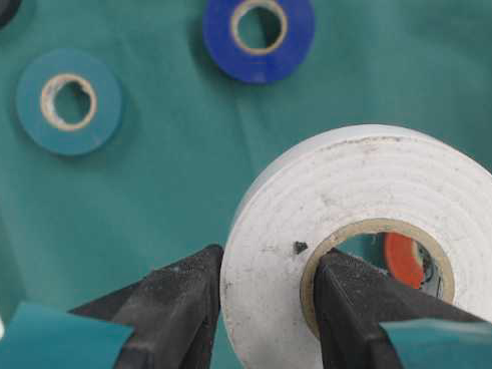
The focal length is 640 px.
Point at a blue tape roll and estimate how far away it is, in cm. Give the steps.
Location: (252, 65)
Edge pixels: (205, 41), (311, 41)
Size in the image = 311 - 205 = 106 px
Physical size ≈ 7.2 cm
Depth = focal length × physical size / size in the image = 640 × 7.2 / 106 = 43.5 cm
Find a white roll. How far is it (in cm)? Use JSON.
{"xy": [359, 179], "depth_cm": 13.6}
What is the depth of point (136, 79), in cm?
45.5
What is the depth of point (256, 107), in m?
0.457
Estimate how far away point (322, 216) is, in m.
0.139
